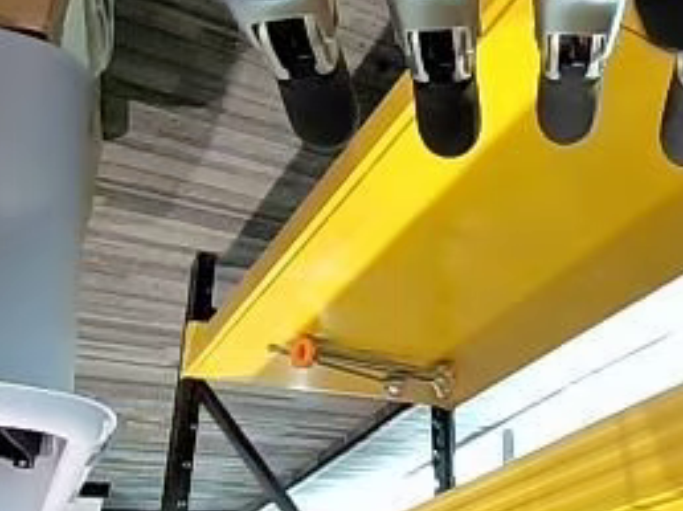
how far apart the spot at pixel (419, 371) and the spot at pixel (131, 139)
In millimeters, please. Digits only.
462
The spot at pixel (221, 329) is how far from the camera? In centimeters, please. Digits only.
95.9
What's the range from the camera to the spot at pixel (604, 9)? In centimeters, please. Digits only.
13.9
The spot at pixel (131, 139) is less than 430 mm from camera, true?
Nope.
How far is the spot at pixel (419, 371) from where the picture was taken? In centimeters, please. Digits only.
112.8
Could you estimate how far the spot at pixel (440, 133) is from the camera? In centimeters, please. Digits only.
19.1
